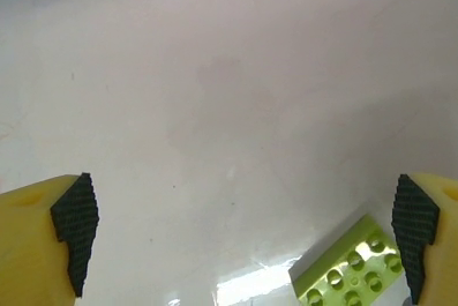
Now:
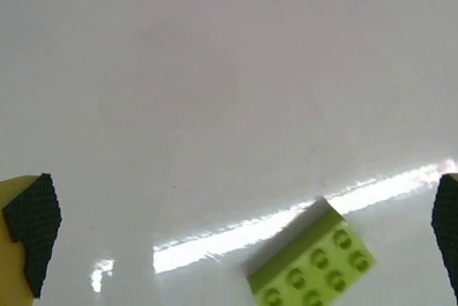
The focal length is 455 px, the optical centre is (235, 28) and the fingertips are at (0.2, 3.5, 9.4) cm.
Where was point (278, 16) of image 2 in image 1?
[299, 42]
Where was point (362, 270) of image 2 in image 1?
[397, 271]
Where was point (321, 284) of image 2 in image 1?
[359, 284]
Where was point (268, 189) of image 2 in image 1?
[305, 200]
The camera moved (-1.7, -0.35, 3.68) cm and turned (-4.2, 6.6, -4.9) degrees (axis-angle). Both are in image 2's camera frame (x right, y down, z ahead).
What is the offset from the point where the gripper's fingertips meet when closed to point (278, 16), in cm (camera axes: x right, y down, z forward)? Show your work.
Match in image 1: (299, 42)
Lens distortion: small
With the camera's turn undone = (299, 42) rotated by (4.2, -6.6, 4.9) degrees = (246, 12)
Disparity in x = 246 − 278 = -32 px
Pixels from centre = 246 − 235 = 11 px
Depth = (focal length × move right − pixels from centre × move ahead) ÷ disparity = (455 × (-1.7) − 11 × 3.68) ÷ (-32) = (-773.5 − 40.48) ÷ (-32) = -813.98 ÷ (-32) = 25.4 cm
Right of the camera = (x − centre x) × depth ÷ focal length = (278 − 235) × 25.4 ÷ 455 = 2.4 cm
Down from the camera = (y − centre y) × depth ÷ focal length = (16 − 28) × 25.4 ÷ 455 = -0.7 cm
From the fingertips = (right, down, depth) − fingertips = (2.4, -0.7, 25.4) − (0.2, 3.5, 9.4) = (2.2, -4.2, 16.0) cm
Between the fingers? no
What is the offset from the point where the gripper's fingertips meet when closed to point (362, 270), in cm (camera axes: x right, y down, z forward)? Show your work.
Match in image 1: (397, 271)
Lens distortion: small
With the camera's turn undone = (397, 271) rotated by (4.2, -6.6, 4.9) degrees = (317, 233)
Disparity in x = 317 − 362 = -45 px
Pixels from centre = 317 − 235 = 82 px
Depth = (focal length × move right − pixels from centre × move ahead) ÷ disparity = (455 × (-1.7) − 82 × 3.68) ÷ (-45) = (-773.5 − 301.76) ÷ (-45) = -1075.26 ÷ (-45) = 23.9 cm
Right of the camera ≈ 6.8 cm
Down from the camera ≈ 12.8 cm
From the fingertips = (right, down, depth) − fingertips = (6.8, 12.8, 23.9) − (0.2, 3.5, 9.4) = (6.6, 9.3, 14.5) cm
Between the fingers? no
